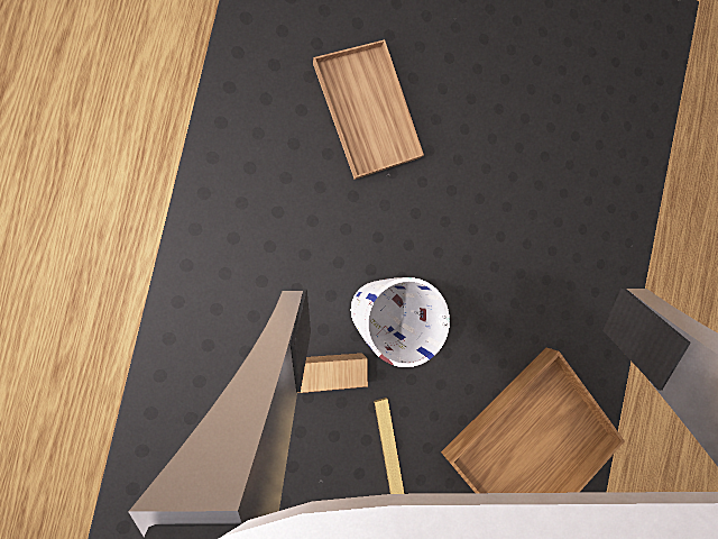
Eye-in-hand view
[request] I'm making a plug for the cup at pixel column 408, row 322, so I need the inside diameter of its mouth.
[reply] 7.0 centimetres
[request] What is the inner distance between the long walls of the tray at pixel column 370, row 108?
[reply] 7.9 centimetres
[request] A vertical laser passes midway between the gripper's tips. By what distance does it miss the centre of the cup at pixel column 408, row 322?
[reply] 6.6 centimetres
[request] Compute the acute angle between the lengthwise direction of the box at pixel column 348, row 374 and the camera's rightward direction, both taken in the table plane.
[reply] 1 degree
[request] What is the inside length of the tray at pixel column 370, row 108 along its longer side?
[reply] 12.8 centimetres
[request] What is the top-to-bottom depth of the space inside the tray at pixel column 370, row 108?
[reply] 0.9 centimetres
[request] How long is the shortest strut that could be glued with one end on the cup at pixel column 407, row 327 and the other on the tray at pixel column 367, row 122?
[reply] 11.4 centimetres
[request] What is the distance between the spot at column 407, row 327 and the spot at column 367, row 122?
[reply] 22.9 centimetres
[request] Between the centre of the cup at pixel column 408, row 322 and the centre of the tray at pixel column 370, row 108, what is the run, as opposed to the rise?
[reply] 22.0 centimetres
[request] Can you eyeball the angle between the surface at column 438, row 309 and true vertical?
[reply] 3 degrees
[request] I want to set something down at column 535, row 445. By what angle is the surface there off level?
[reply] 0 degrees
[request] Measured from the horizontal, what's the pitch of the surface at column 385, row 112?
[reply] 0 degrees
